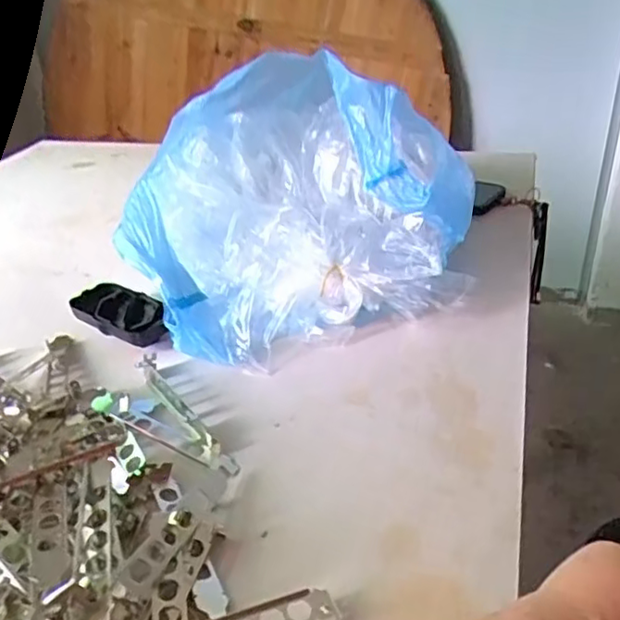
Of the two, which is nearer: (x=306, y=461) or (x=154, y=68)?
(x=306, y=461)

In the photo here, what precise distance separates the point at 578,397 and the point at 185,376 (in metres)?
1.232

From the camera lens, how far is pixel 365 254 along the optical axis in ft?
1.791

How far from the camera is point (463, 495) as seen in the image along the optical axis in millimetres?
398

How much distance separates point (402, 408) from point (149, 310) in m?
0.259

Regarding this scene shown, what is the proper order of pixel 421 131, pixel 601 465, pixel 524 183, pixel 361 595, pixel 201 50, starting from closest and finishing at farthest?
pixel 361 595, pixel 421 131, pixel 524 183, pixel 601 465, pixel 201 50

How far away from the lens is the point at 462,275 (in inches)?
21.88

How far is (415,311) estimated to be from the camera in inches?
21.22

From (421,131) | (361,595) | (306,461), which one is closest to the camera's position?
(361,595)

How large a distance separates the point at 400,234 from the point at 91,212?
19.23 inches

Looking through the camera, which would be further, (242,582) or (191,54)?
(191,54)

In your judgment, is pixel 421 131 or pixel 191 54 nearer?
pixel 421 131

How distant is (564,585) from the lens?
0.878 feet

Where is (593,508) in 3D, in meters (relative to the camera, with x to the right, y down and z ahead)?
(0.555, 0.388, 1.195)

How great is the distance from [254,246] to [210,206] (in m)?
0.084

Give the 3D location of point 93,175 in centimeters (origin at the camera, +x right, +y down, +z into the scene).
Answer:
(-33.1, -20.5, 93.2)

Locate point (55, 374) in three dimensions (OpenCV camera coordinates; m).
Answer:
(-0.218, 0.055, 0.523)

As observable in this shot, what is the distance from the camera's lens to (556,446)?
52.85 inches

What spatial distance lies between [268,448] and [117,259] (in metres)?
0.333

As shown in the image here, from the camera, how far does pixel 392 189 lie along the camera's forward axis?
0.530m

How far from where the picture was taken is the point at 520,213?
0.747 metres

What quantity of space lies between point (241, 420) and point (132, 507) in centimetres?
10.1

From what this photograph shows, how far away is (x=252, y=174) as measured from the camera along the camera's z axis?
607mm
